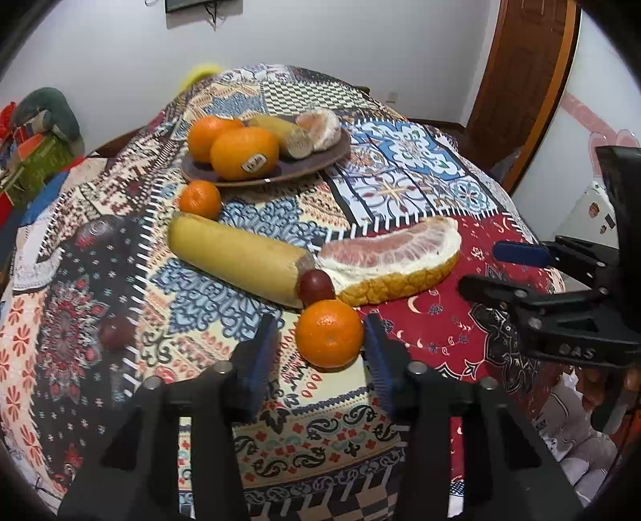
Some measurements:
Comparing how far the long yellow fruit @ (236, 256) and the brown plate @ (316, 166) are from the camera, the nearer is the long yellow fruit.
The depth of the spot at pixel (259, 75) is 47.6 centimeters.
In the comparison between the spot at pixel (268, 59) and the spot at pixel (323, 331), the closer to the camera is the spot at pixel (323, 331).
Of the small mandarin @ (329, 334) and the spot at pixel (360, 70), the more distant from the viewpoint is the spot at pixel (360, 70).
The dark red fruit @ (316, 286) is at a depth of 13.2 centimeters.
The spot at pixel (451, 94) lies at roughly 154.9 centimeters from the camera.
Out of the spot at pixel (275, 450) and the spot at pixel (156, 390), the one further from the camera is the spot at pixel (275, 450).
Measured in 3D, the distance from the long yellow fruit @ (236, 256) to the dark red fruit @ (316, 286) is 4.9 centimeters.
